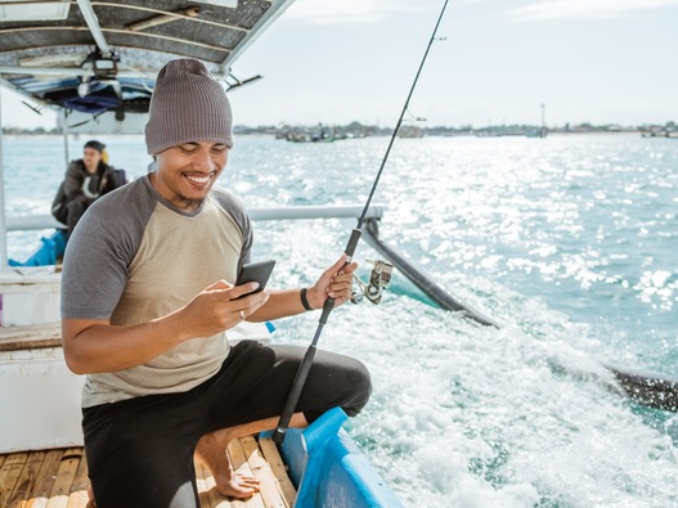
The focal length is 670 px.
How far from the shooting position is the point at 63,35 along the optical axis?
16.0 feet

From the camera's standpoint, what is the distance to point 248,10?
12.3 ft

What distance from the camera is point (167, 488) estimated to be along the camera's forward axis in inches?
88.3

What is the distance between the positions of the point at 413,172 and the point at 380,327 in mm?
44238

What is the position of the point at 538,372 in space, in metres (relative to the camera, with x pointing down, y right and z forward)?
(1.21, 2.04, 6.83)

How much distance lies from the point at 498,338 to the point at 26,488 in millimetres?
5682

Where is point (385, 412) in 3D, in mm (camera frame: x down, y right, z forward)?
(1356, 398, 5770)

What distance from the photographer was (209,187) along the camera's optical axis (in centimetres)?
243

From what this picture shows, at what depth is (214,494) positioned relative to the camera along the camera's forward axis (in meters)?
3.09

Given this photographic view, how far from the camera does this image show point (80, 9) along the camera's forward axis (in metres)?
3.95

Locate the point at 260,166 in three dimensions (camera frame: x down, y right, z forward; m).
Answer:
(-7.14, -6.39, 55.10)

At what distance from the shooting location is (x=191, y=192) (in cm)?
239

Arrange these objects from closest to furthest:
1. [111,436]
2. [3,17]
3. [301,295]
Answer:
[111,436], [301,295], [3,17]

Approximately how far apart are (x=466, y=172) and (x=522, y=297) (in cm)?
4385

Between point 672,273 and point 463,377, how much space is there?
938cm

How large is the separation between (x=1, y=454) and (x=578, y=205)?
27684 mm

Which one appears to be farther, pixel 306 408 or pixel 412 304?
pixel 412 304

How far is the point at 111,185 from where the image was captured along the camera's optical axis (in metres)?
8.87

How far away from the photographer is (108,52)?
5175 mm

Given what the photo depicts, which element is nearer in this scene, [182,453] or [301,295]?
[182,453]

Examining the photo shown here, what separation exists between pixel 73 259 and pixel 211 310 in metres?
0.54

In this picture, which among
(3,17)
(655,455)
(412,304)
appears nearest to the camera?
(3,17)

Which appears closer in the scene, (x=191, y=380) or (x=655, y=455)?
(x=191, y=380)
